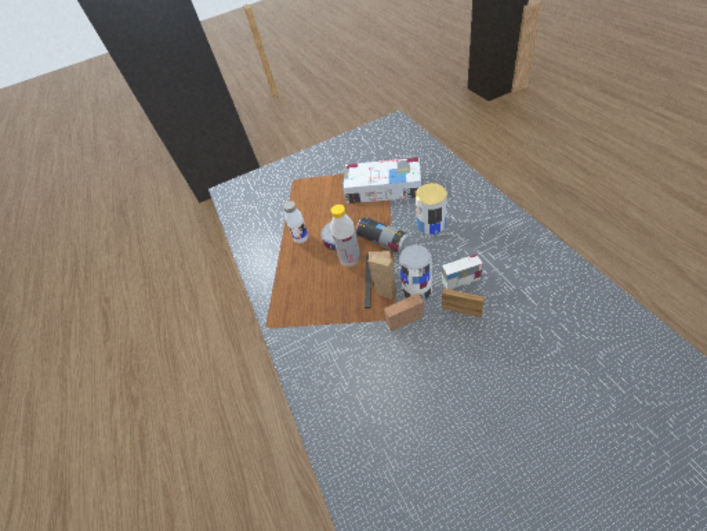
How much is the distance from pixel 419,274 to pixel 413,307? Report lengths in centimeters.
7
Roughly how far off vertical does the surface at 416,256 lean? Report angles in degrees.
90
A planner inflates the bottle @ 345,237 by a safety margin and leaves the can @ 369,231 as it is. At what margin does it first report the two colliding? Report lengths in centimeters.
3
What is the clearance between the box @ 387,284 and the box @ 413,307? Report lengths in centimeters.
5
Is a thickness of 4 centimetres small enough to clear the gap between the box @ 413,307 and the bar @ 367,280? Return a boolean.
true
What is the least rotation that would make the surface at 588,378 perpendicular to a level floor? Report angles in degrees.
90
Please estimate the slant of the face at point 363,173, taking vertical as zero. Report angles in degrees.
90
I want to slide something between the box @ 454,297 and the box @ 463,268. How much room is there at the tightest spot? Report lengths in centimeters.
4
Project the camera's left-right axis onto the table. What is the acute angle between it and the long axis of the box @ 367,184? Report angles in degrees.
3
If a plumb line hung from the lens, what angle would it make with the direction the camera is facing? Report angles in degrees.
41
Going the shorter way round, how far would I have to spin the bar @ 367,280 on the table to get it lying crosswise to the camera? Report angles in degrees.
88
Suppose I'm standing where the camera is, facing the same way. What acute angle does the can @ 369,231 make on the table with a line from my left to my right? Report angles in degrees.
37
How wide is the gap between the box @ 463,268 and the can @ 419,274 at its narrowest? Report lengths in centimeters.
3
